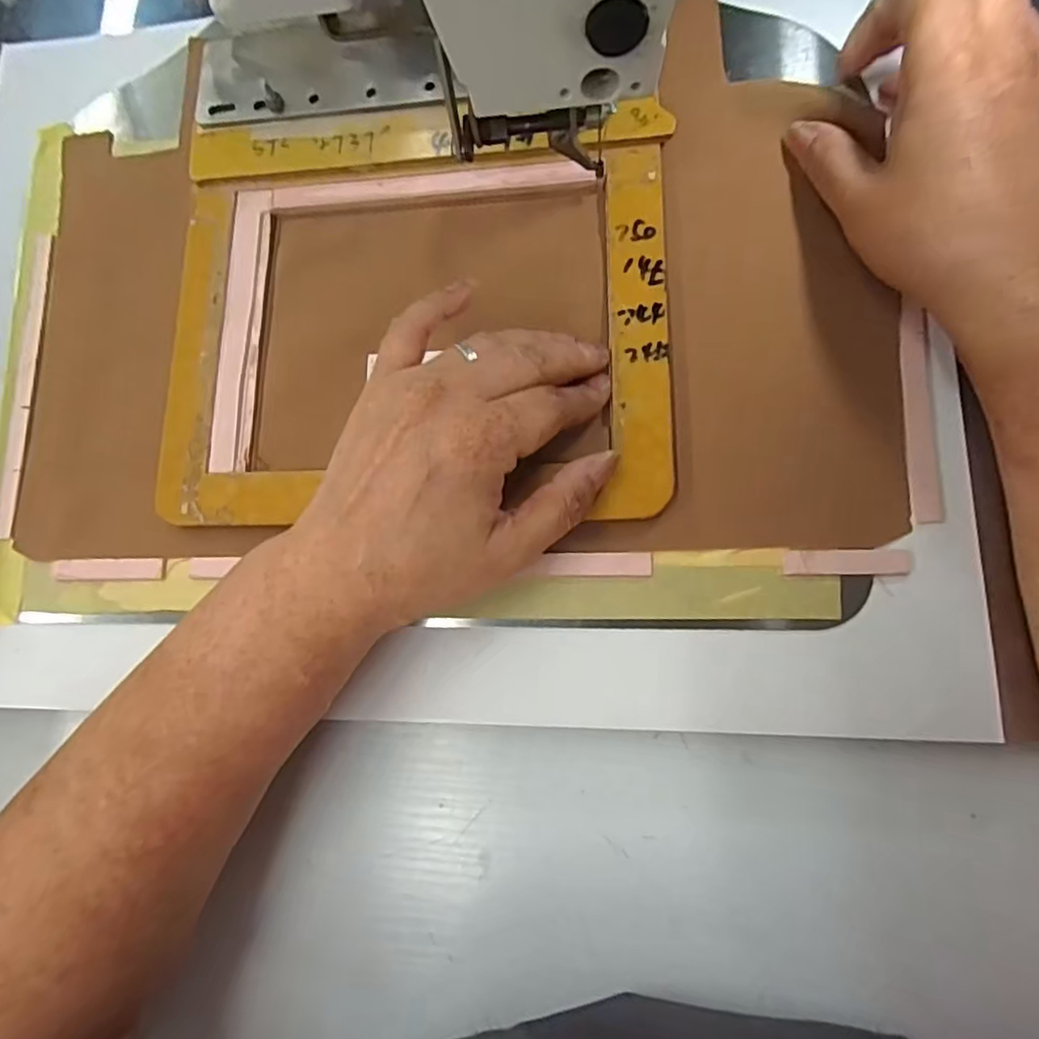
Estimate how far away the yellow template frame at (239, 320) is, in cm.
28.9
